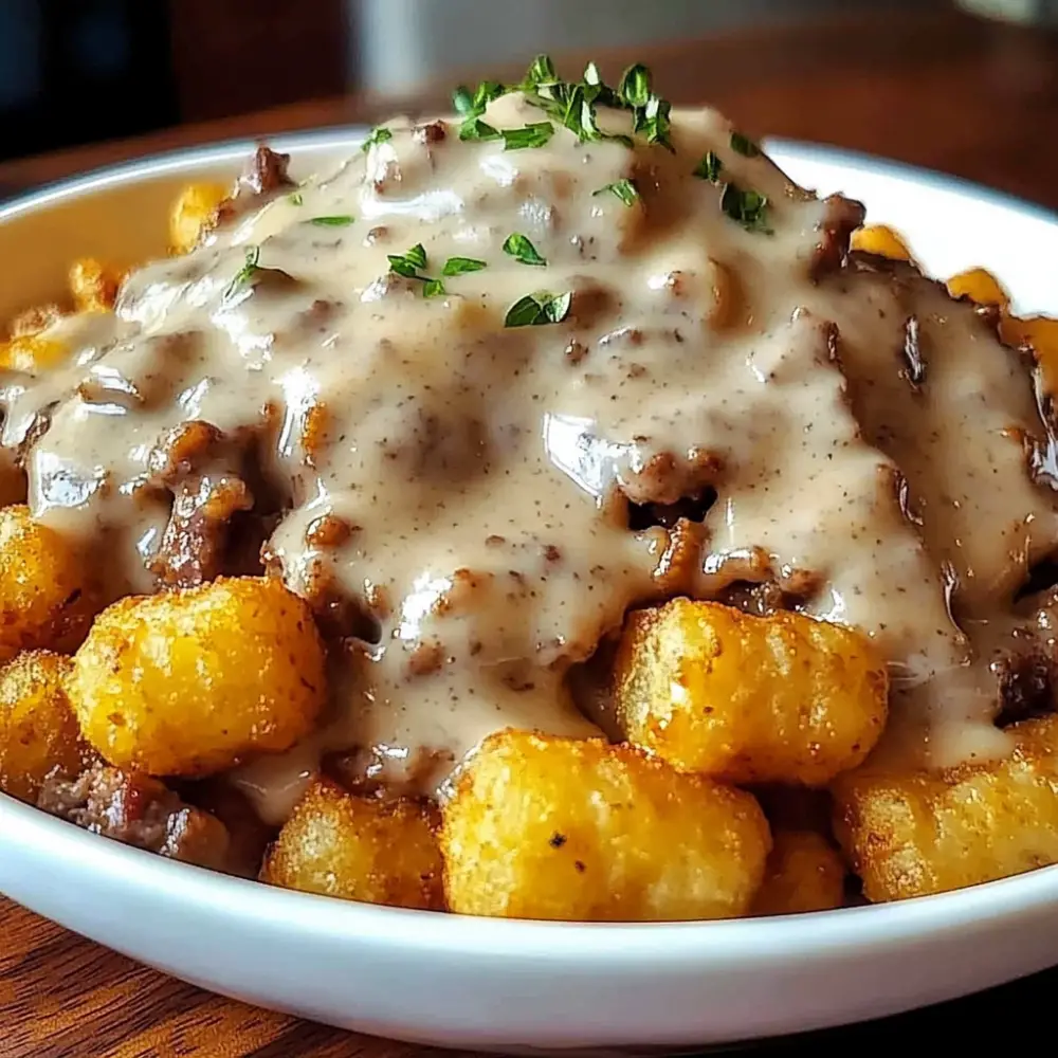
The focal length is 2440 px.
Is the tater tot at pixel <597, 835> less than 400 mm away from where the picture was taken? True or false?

true

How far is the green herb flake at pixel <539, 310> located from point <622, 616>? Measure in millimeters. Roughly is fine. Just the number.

39

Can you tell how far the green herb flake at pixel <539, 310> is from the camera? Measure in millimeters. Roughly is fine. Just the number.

280

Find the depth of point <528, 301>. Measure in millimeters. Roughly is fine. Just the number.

281

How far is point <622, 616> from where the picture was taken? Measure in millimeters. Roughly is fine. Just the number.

264

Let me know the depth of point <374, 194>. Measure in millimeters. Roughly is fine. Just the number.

300

